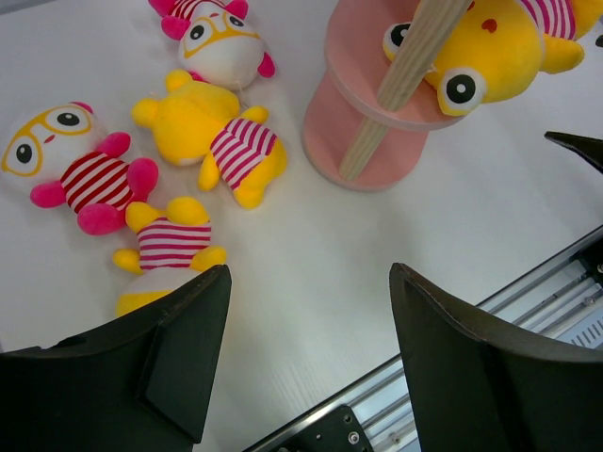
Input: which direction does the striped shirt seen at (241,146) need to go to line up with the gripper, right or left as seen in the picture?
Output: Right
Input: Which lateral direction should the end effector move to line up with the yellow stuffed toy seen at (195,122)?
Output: Left
